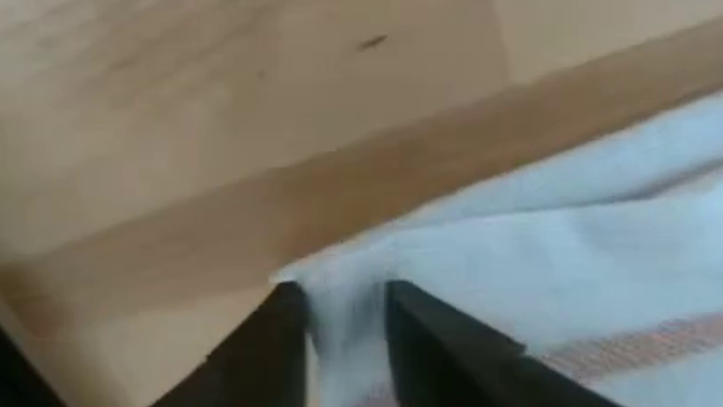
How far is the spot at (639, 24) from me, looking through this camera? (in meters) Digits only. 0.107
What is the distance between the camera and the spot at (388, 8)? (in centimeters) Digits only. 10.3
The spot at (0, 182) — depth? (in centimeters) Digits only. 11.5
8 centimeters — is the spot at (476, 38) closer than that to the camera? No
